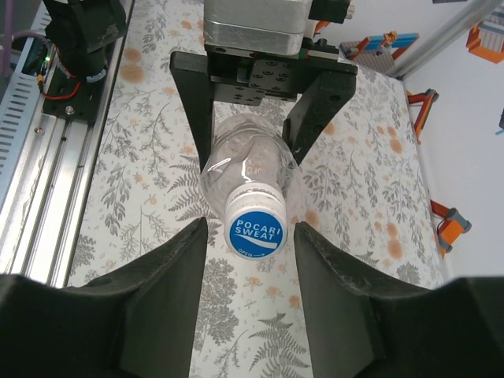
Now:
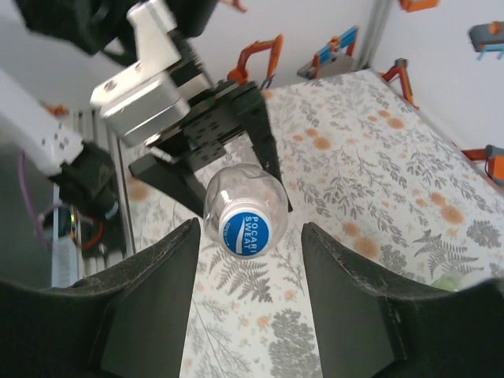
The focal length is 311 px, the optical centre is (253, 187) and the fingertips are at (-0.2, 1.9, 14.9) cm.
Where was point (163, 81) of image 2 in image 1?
[307, 2]
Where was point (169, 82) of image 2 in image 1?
[309, 7]
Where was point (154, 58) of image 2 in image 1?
out of view
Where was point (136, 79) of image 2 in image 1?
out of view
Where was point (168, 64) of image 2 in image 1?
out of view
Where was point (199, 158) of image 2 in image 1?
[233, 93]
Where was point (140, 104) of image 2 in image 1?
[263, 5]
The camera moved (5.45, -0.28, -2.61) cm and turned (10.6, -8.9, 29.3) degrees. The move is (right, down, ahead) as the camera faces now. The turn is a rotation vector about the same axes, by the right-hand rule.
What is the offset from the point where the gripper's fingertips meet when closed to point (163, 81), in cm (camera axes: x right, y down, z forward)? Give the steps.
Same point in image 1: (307, 2)
Lens distortion: small
With the camera's turn undone = (307, 2) rotated by (-10.6, 8.9, -29.3) degrees = (271, 55)
Shift in x = 271 - 163 = 108 px
Pixels from centre = 271 - 253 = 18 px
Depth = (focal length · move right - pixels from centre · move ahead) / shift = (311 · 5.45 - 18 · (-2.61)) / 108 = (1694.95 - (-46.98)) / 108 = 1741.93 / 108 = 16.1 cm
Right of the camera = (x - centre x) · depth / focal length = (163 - 253) · 16.1 / 311 = -4.7 cm
Down from the camera = (y - centre y) · depth / focal length = (81 - 187) · 16.1 / 311 = -5.5 cm
From the fingertips = (right, down, depth) - fingertips = (-4.7, -5.5, 16.1) - (-0.2, 1.9, 14.9) = (-4.5, -7.4, 1.2) cm
Between the fingers? no
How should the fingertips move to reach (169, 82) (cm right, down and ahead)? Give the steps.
Same point in image 1: (309, 7)
Lens distortion: small
With the camera's turn undone = (309, 7) rotated by (-10.6, 8.9, -29.3) degrees = (275, 57)
Shift in x = 275 - 169 = 106 px
Pixels from centre = 275 - 253 = 22 px
Depth = (focal length · move right - pixels from centre · move ahead) / shift = (311 · 5.45 - 22 · (-2.61)) / 106 = (1694.95 - (-57.42)) / 106 = 1752.37 / 106 = 16.5 cm
Right of the camera = (x - centre x) · depth / focal length = (169 - 253) · 16.5 / 311 = -4.5 cm
Down from the camera = (y - centre y) · depth / focal length = (82 - 187) · 16.5 / 311 = -5.6 cm
From the fingertips = (right, down, depth) - fingertips = (-4.5, -5.6, 16.5) - (-0.2, 1.9, 14.9) = (-4.3, -7.5, 1.6) cm
Between the fingers? no
